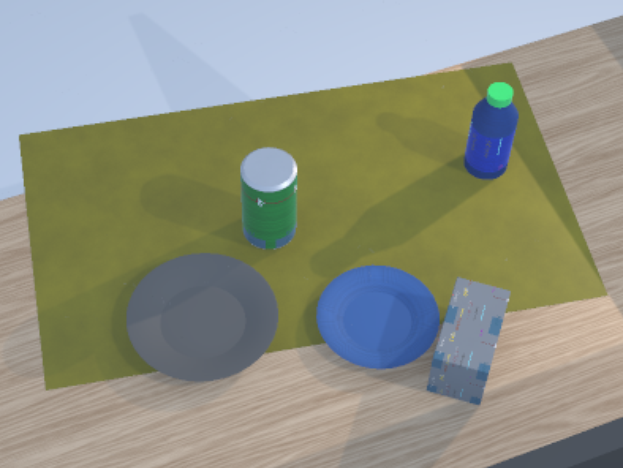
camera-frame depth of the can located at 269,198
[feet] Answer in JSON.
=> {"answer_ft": 4.8}
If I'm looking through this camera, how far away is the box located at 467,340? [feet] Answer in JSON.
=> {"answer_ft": 4.6}
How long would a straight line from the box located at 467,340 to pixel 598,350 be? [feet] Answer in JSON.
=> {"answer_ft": 0.6}
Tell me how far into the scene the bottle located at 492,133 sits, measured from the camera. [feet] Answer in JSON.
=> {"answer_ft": 5.1}
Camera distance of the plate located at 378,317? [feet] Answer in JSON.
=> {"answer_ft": 4.9}
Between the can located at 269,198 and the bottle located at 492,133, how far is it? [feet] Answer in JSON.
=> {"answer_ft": 1.0}
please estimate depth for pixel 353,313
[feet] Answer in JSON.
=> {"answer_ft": 4.9}
